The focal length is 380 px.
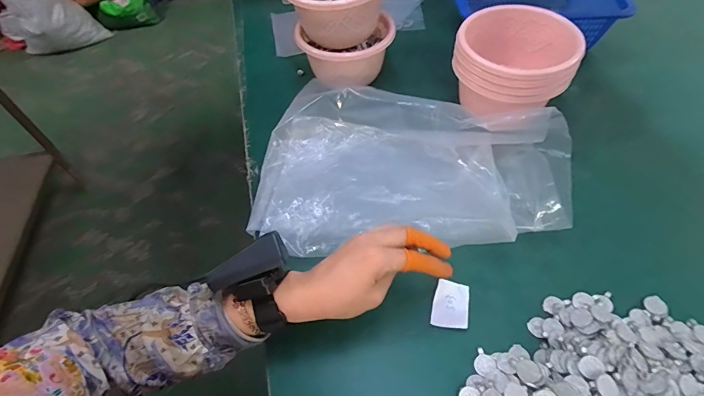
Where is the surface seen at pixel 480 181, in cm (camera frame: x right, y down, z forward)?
(16.2, -2.1, 47.9)

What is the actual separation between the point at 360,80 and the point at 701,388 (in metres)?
0.53

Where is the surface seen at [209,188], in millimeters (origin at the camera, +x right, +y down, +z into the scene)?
(-553, -37, 1475)

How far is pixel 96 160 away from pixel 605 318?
5.552 ft

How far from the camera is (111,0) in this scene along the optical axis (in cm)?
185.1

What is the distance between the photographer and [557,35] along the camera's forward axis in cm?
50.7

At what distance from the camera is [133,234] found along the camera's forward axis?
1314 mm

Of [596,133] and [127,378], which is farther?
[596,133]

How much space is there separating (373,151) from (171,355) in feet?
1.11

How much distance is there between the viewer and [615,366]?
13.20 inches

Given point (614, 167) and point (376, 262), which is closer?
point (376, 262)

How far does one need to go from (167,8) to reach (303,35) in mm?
1823

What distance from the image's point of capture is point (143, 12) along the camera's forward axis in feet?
6.33

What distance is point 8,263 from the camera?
1312 mm

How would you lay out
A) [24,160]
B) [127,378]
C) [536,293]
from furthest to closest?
[24,160], [536,293], [127,378]

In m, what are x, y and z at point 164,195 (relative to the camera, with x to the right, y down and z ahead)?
(-0.703, -0.010, 1.424)

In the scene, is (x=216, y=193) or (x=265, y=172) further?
(x=216, y=193)

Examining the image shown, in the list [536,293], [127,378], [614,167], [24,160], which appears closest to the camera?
[127,378]

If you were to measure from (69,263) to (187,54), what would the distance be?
1.10 metres

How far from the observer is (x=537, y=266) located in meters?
0.43

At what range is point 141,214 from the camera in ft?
4.46

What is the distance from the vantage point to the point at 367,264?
0.33 m

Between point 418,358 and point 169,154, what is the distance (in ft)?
4.76
